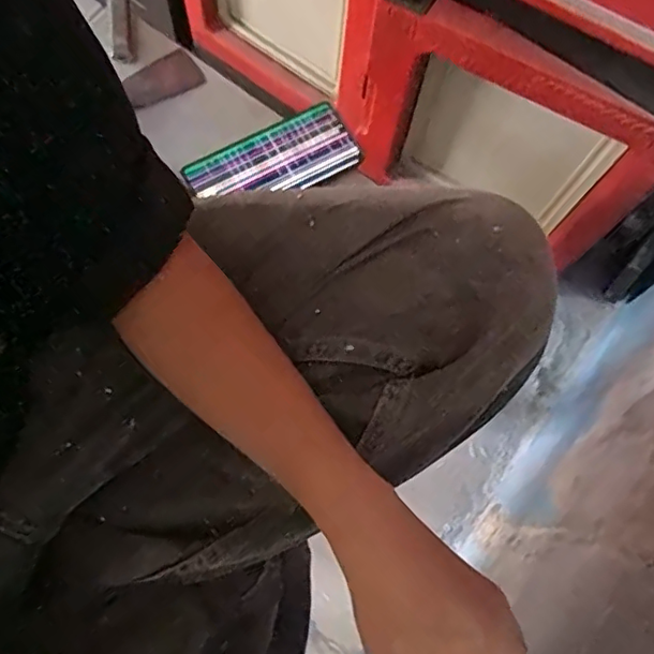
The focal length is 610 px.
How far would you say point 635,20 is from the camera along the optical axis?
0.510 meters

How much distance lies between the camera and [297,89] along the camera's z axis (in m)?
0.926

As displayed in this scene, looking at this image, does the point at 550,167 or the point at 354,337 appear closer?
the point at 354,337

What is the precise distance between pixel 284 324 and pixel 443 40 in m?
0.418

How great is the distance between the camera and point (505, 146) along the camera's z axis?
697mm

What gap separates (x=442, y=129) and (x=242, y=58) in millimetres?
373

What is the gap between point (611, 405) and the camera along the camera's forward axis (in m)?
0.639

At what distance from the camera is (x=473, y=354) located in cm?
32.1

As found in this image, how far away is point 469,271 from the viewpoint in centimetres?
32.1

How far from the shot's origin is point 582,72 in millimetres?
578

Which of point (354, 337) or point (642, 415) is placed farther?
point (642, 415)

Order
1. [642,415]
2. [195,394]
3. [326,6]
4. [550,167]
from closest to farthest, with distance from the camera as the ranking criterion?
[195,394] < [642,415] < [550,167] < [326,6]

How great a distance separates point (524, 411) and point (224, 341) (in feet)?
2.276

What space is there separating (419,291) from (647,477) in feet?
0.868

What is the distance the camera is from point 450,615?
264mm

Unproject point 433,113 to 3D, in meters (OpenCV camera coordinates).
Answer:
(0.125, -0.251, 0.716)

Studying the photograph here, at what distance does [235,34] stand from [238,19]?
0.080 ft

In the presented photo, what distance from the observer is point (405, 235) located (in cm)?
34.1

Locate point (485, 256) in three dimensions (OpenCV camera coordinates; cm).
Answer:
(8.4, -3.7, 32.4)

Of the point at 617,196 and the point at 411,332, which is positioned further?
the point at 617,196

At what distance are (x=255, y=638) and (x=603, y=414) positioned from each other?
42.6 centimetres

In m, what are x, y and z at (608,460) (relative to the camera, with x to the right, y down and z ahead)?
(0.258, 0.122, 0.559)

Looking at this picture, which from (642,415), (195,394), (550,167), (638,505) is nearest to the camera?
(195,394)
